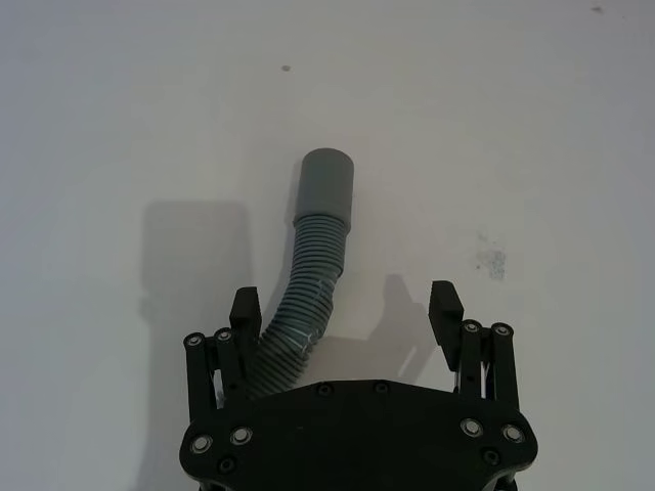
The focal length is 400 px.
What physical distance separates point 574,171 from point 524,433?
162 millimetres

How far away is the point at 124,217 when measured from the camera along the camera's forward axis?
20.6 cm

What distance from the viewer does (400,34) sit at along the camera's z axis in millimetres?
255

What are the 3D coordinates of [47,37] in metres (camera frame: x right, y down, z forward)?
(-0.179, -0.132, 0.253)

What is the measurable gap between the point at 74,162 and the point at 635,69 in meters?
0.33

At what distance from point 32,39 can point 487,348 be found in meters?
0.32

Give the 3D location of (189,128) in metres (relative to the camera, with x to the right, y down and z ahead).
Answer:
(-0.080, -0.066, 0.228)

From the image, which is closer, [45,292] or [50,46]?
[45,292]

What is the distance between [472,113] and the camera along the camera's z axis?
227 millimetres

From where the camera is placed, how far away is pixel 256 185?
0.21 metres

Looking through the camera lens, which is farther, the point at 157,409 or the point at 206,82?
the point at 206,82

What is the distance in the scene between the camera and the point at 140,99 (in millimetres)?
237

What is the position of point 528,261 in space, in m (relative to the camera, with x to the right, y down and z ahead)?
(0.101, 0.009, 0.204)

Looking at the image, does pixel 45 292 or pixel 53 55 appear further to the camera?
pixel 53 55

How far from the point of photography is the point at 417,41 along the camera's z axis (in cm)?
25.2

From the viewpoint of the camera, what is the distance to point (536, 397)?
0.18 m

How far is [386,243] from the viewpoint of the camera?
0.20m

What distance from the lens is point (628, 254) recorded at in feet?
0.67

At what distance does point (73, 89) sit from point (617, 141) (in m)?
0.32

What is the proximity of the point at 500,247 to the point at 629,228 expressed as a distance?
69mm

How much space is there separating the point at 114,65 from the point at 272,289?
0.573 feet
